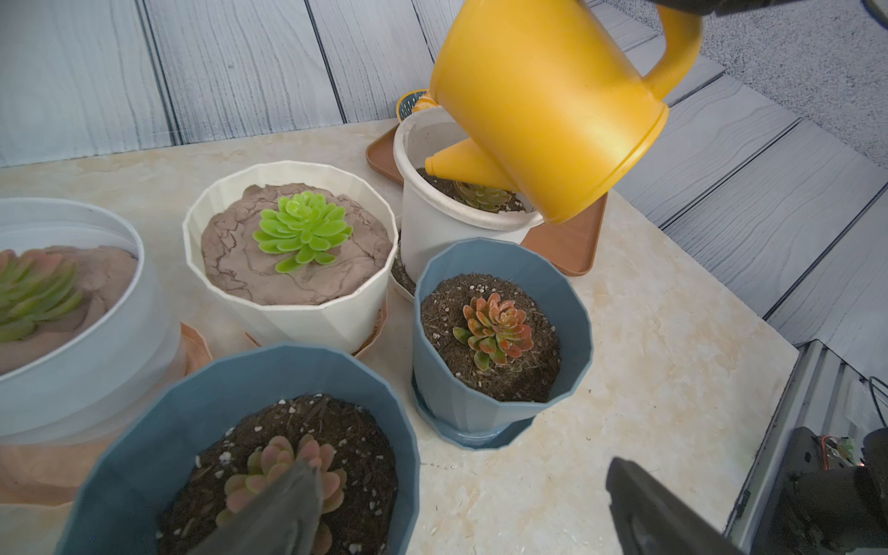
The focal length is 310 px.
Q: I need the approach-axis distance from the fingertips to the watering can located at (542, 110).
A: For the fingertips to be even with the watering can located at (542, 110), the arm must advance 12.3 centimetres.
Q: Say the move that gets the fingers lined up with the watering can located at (542, 110).
A: To center the watering can located at (542, 110) on the tool axis, the gripper moves 4.6 centimetres to the right and 9.5 centimetres up.
